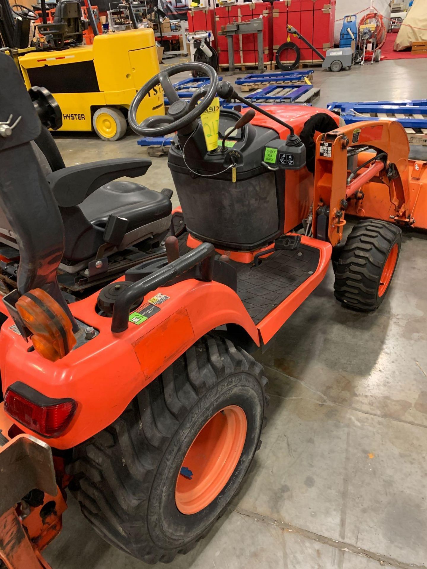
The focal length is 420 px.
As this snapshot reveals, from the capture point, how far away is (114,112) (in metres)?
6.53

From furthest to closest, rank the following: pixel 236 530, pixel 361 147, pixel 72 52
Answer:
pixel 72 52 → pixel 361 147 → pixel 236 530

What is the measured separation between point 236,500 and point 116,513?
0.70 meters

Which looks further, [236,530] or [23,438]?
[236,530]

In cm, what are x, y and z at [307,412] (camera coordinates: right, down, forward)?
(48, 66, 213)

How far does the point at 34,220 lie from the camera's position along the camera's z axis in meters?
0.94

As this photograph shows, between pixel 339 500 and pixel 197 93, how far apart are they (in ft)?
6.07

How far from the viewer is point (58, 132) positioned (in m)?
7.71

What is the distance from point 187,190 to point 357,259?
42.6 inches

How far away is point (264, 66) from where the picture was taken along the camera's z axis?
34.1ft

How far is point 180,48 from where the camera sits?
13.8m

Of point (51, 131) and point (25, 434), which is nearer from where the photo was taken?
point (25, 434)

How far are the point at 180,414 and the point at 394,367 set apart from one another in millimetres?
1525

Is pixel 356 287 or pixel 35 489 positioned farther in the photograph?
pixel 356 287

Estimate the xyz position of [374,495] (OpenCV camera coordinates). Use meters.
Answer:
(0.67, 0.89, 1.75)

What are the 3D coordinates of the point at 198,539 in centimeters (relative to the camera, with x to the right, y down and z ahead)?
(-6, 97, 159)

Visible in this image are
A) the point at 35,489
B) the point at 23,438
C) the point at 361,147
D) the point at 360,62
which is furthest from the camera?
the point at 360,62

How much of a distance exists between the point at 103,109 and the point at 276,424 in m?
6.01

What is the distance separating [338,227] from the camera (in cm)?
255

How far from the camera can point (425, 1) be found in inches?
397

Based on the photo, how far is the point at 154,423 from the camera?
1305mm

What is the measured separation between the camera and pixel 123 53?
5945 millimetres

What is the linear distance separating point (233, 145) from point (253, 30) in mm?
8372
